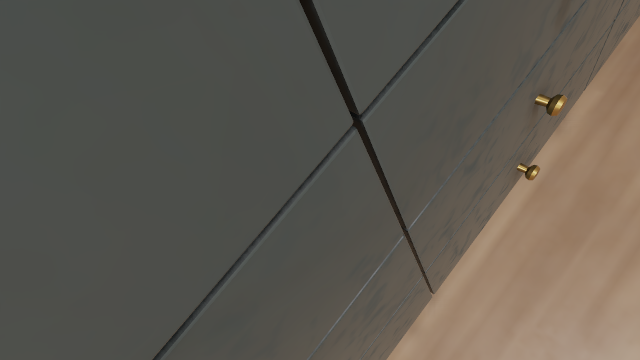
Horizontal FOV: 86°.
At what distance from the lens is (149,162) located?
0.303 feet

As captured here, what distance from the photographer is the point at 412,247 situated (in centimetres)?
32.7

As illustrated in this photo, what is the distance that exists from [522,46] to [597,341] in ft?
1.641

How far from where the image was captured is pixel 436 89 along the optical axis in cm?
19.2

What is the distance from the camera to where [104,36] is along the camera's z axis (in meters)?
0.072

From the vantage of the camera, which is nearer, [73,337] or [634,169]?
[73,337]

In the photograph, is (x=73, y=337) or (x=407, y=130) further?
(x=407, y=130)

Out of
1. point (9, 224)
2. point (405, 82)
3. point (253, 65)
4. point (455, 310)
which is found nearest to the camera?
point (9, 224)

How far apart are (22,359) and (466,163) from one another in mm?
306

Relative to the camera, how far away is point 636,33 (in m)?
0.707

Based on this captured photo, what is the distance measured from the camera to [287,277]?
177 millimetres

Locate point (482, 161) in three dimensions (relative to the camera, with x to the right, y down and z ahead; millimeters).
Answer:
(161, -18, 342)

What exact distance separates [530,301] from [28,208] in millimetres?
666

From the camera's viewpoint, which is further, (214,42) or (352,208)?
(352,208)

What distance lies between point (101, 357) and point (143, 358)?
0.060 feet

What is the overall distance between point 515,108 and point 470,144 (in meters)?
0.087

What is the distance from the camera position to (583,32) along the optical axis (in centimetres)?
37.6

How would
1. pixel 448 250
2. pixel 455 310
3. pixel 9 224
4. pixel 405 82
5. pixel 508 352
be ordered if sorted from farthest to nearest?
pixel 455 310, pixel 508 352, pixel 448 250, pixel 405 82, pixel 9 224

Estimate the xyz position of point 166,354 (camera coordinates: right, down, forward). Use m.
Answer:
(-0.062, 0.070, 0.139)

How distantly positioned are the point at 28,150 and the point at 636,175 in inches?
31.45

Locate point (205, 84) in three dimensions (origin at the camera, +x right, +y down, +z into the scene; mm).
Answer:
(-31, -26, 93)

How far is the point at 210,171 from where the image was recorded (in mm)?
108

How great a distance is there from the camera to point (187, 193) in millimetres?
106
